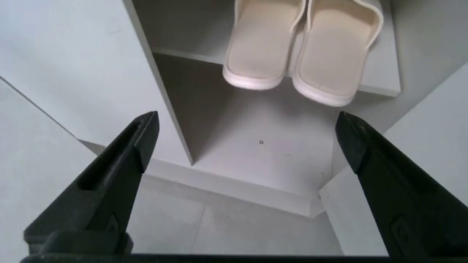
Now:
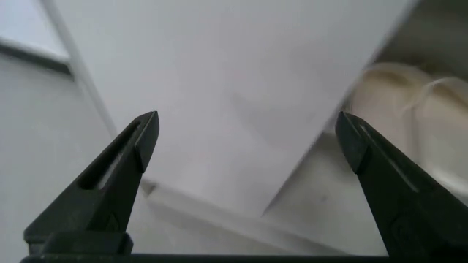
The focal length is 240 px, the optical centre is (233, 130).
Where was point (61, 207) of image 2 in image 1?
on the gripper
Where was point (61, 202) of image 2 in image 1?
on the gripper
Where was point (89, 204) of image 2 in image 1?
on the gripper
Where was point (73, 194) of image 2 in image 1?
on the gripper
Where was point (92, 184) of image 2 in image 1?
on the gripper
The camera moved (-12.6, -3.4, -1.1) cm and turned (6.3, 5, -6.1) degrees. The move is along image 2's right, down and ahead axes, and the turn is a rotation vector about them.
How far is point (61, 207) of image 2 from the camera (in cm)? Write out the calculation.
Match in image 1: it moves with the camera, so can't triangulate
Depth by eye: about 6.7 cm
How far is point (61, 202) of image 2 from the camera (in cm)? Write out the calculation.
Match in image 1: it moves with the camera, so can't triangulate
Depth by eye: about 6.8 cm
